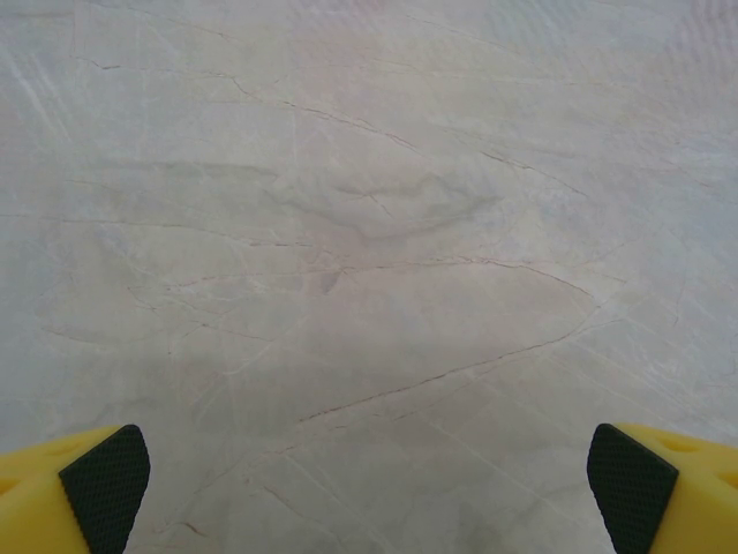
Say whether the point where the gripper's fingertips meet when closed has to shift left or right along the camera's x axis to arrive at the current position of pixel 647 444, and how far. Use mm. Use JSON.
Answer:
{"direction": "right", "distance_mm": 49}

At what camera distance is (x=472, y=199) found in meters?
0.198

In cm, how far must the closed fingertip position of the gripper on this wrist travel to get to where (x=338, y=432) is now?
4.9

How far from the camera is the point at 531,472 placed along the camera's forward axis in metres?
0.136

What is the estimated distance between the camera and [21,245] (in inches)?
6.70

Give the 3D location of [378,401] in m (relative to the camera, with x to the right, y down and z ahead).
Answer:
(0.005, 0.039, 0.146)

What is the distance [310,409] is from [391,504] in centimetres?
3.7

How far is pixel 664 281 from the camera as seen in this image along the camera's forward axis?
0.588 ft

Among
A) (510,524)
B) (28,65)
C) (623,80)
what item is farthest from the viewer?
(623,80)

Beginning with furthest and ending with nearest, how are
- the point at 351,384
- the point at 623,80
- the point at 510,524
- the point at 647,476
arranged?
the point at 623,80, the point at 351,384, the point at 510,524, the point at 647,476

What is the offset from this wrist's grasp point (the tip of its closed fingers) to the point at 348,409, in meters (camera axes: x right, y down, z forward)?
(-0.005, 0.006, 0.051)

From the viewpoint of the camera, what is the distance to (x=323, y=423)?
0.462 feet

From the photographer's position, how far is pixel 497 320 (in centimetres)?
16.5

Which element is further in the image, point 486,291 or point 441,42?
point 441,42

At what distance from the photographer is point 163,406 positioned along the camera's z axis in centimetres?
14.0

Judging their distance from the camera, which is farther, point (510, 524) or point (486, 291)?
point (486, 291)

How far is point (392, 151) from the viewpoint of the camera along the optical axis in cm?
21.2

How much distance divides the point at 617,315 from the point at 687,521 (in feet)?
0.376

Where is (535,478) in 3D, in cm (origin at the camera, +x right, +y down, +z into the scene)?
(5.2, 6.0, 13.5)

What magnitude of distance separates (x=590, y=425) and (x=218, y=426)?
0.387ft

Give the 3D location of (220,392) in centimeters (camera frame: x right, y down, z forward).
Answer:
(-4.5, 3.6, 14.4)

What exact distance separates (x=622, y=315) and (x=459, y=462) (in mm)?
86

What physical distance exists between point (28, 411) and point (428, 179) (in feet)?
0.559

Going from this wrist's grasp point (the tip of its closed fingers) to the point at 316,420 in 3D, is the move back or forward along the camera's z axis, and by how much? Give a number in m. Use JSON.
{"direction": "forward", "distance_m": 0.048}

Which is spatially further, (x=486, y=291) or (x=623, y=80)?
(x=623, y=80)

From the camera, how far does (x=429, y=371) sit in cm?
15.2

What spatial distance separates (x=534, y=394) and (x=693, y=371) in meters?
0.060
